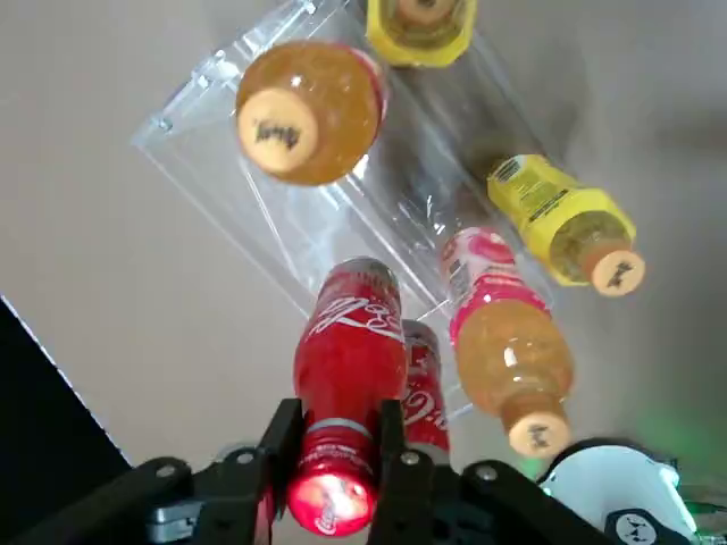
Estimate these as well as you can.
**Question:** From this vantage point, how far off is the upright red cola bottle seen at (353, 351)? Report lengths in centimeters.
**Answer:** 17.2 cm.

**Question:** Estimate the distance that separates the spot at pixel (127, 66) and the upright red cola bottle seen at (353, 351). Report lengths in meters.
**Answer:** 0.416 m.

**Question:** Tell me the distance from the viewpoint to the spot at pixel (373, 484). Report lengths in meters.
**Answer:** 0.124 m.

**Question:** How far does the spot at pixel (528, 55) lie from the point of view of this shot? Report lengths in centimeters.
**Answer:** 39.7 cm.

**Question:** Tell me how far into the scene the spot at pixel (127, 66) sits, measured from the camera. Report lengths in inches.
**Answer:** 16.8 in.

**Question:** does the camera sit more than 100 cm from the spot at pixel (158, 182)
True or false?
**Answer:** False.

